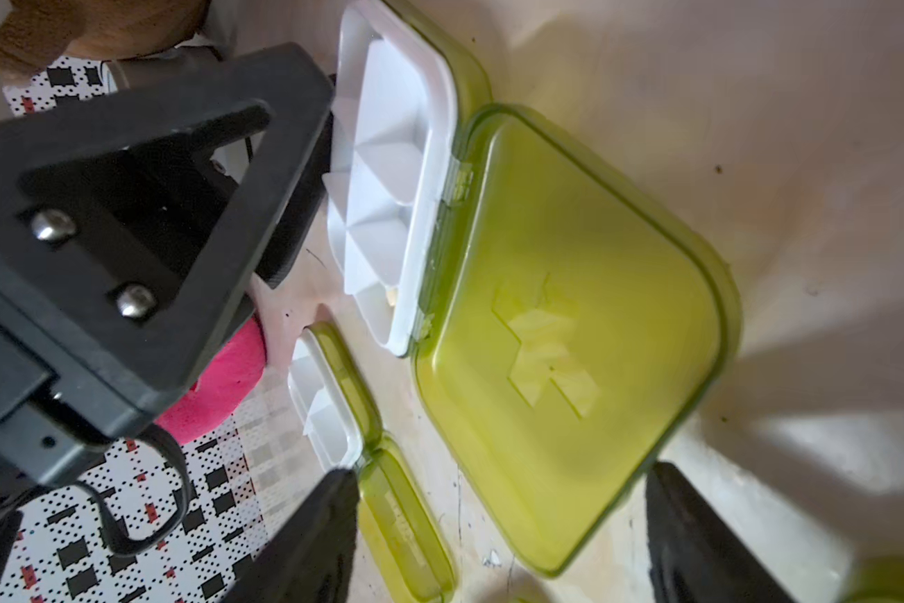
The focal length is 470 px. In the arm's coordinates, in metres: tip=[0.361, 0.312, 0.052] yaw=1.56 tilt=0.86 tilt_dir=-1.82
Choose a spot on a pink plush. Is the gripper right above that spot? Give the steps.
Pink plush: at (234, 372)
Spot straight below the gripper: (609, 422)
Error right in the image ≈ -0.296 m
Error up in the image ≈ -0.110 m (measured parallel to the ground, though from here the point appears above the landing spot)
Image right, in the arm's axes = (cos(yaw), sin(yaw)) = (cos(1.56), sin(1.56)) = (0.011, 1.000)
Image up, in the arm's axes = (-sin(yaw), cos(yaw)) = (-1.000, 0.011)
Move = error right × image right + error up × image up = -0.296 × (0.011, 1.000) + (-0.110) × (-1.000, 0.011) = (0.107, -0.297) m
Target = tip + move = (0.361, 0.312) + (0.107, -0.297) = (0.468, 0.015) m
Distance to move = √(0.107² + (-0.297)²) = 0.316 m
Lined up (within 0.02 m)? 0.316 ≥ 0.02, so no
